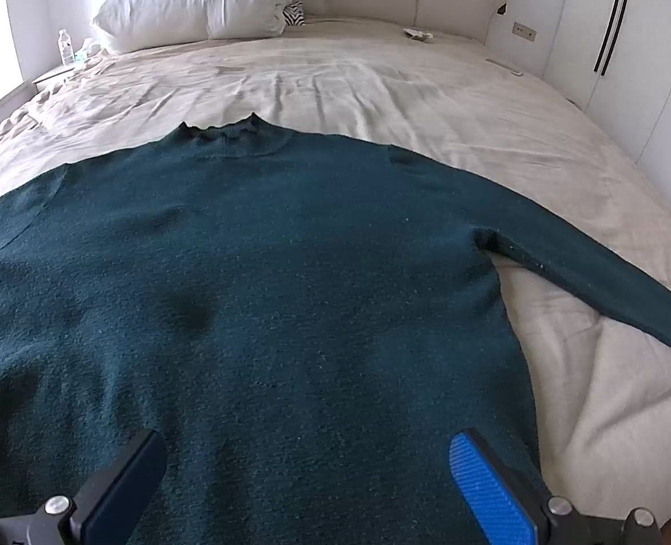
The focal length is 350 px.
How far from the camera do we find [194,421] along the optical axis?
0.163 m

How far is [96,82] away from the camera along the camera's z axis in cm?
63.4

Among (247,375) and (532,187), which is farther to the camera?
(532,187)

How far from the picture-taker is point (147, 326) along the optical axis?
0.203 meters

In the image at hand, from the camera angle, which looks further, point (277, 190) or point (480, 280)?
point (277, 190)

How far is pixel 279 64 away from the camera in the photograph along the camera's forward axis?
2.283ft

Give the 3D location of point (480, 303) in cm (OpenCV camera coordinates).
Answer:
(11.0, 2.0, 24.9)

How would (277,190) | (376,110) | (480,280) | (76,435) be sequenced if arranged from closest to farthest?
(76,435) → (480,280) → (277,190) → (376,110)

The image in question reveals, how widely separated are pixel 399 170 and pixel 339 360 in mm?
232

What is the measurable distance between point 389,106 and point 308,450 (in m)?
0.534

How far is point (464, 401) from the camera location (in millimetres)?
192

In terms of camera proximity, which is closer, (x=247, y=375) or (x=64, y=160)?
(x=247, y=375)

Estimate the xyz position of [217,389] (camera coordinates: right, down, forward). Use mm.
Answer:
(-66, 64, 180)

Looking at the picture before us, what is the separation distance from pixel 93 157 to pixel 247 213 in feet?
0.794

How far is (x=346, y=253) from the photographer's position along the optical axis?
0.263 m

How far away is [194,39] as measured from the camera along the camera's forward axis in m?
0.899

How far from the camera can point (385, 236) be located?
280 mm

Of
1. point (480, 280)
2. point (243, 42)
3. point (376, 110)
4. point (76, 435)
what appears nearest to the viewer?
point (76, 435)

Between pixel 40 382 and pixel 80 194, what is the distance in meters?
0.224

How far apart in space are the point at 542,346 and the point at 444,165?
0.758 feet

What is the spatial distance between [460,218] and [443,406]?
0.183m

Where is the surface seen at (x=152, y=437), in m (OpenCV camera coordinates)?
(-0.055, 0.048, 0.086)

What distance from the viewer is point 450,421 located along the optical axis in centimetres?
18.3
